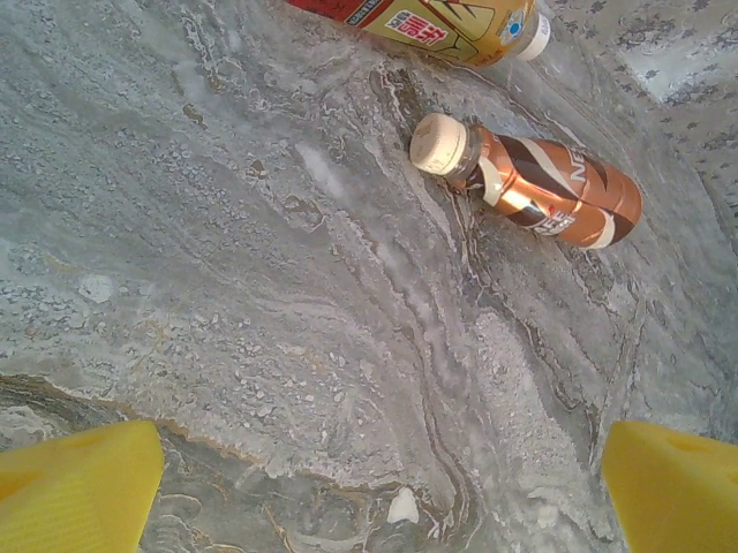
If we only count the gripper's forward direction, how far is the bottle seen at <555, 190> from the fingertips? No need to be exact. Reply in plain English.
About 19 centimetres.
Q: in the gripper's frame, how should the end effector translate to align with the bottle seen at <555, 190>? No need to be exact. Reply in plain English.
It needs 10 centimetres to the right and 0 centimetres up.
